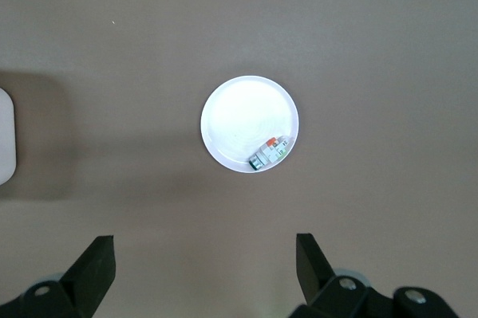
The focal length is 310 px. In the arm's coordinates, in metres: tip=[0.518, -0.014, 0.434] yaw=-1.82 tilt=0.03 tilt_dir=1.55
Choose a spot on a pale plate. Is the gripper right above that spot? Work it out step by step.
Pale plate: at (250, 110)
Going straight down, the gripper lands at: (224, 131)
Error right in the picture: about 0.050 m
Error up in the picture: about 0.040 m
Picture right, in the arm's axes = (cos(yaw), sin(yaw)) = (cos(-1.82), sin(-1.82)) = (-0.247, -0.969)
Picture up, in the arm's axes = (-sin(yaw), cos(yaw)) = (0.969, -0.247)
Move = error right * picture right + error up * picture up = 0.050 * (-0.247, -0.969) + 0.040 * (0.969, -0.247) = (0.026, -0.058) m
Goal = tip + move = (0.518, -0.014) + (0.026, -0.058) = (0.544, -0.072) m
Length of the move = sqrt(0.026^2 + (-0.058)^2) = 0.064 m
Lined up (within 0.02 m)? 0.064 >= 0.02, so no
